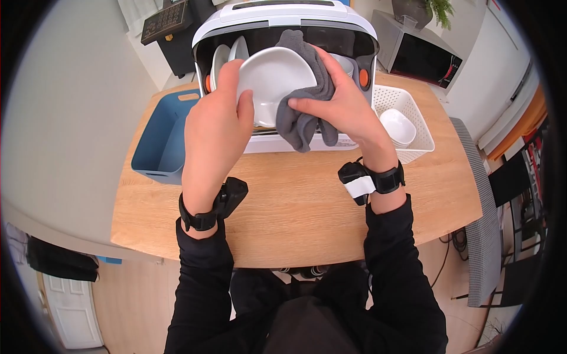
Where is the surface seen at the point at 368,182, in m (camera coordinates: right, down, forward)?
(0.126, 0.014, 0.228)

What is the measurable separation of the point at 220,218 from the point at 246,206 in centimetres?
11.4

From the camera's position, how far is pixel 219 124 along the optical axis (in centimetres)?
16.0

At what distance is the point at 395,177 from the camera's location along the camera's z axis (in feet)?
0.672

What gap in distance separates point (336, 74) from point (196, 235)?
276 mm

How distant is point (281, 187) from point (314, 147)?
124 millimetres

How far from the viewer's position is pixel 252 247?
336mm

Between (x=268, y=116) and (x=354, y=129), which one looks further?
(x=268, y=116)

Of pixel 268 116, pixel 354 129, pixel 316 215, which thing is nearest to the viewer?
pixel 354 129

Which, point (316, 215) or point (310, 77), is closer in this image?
point (310, 77)

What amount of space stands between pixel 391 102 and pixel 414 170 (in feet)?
0.651

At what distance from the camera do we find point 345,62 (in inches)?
14.94

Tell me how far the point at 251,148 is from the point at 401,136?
0.371 meters

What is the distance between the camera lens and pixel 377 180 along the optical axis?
221mm

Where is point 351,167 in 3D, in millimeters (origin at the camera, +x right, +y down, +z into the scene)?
(103, -6, 236)

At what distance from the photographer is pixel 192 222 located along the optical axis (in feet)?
0.628

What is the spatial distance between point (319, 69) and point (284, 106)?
0.065 m

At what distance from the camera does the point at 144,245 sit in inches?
13.61

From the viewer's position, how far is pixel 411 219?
23.8 cm

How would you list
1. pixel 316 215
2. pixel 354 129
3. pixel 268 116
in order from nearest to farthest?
pixel 354 129, pixel 268 116, pixel 316 215

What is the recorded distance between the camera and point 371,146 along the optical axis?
7.89 inches

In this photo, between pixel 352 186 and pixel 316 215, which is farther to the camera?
pixel 316 215

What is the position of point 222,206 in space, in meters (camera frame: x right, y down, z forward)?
(-0.074, 0.047, 0.237)
